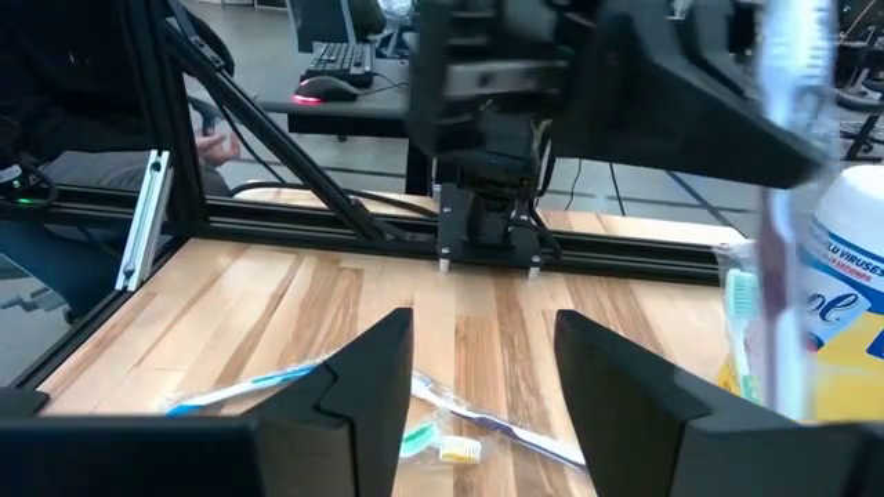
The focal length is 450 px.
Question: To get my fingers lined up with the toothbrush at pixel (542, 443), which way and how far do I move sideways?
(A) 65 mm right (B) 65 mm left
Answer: A

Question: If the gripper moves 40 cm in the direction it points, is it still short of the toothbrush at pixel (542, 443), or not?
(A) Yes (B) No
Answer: B

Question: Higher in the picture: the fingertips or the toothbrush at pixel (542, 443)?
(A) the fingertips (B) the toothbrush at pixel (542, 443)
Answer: A

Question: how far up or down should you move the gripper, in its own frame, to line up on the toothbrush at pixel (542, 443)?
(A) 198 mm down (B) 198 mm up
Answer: A

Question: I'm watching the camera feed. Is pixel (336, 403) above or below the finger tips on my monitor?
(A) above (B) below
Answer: B

